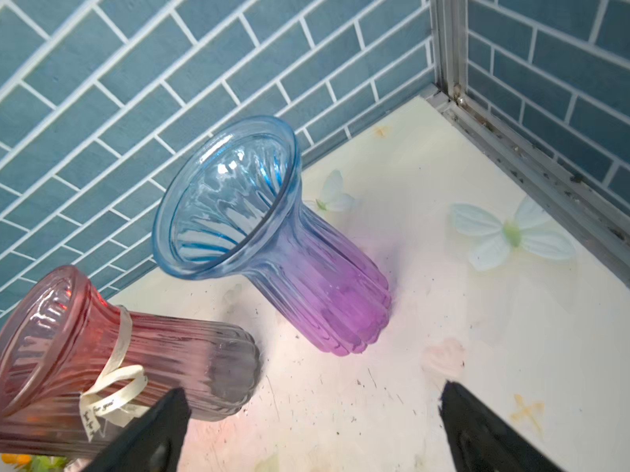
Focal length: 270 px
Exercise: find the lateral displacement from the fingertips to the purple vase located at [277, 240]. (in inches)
About 0.8 inches to the left.

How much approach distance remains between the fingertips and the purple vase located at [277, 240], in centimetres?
I'd say 9.2 centimetres.

